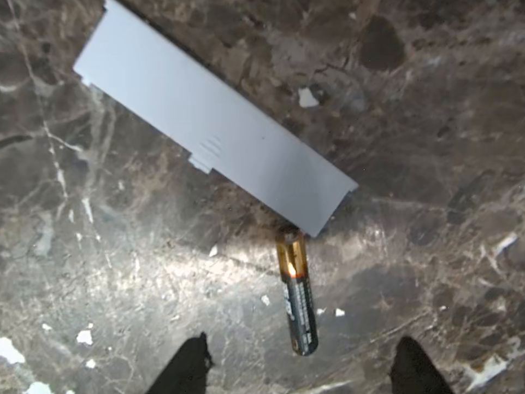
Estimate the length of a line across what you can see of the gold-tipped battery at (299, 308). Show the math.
True size ≈ 4.6 cm
Edge pixels: (289, 227), (305, 355)
Apparent size = sqrt((305 - 289)^2 + (355 - 227)^2) = 129 px
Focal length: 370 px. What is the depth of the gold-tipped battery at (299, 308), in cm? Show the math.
Distance from the camera = focal length * true size / apparent size = 370 * 4.6 / 129 = 13.2 cm
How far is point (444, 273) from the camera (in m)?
0.15
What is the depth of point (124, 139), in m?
0.12
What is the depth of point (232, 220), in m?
0.13
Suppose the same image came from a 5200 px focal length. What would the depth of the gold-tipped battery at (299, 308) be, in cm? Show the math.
Distance from the camera = focal length * true size / apparent size = 5200 * 4.6 / 129 = 185.4 cm
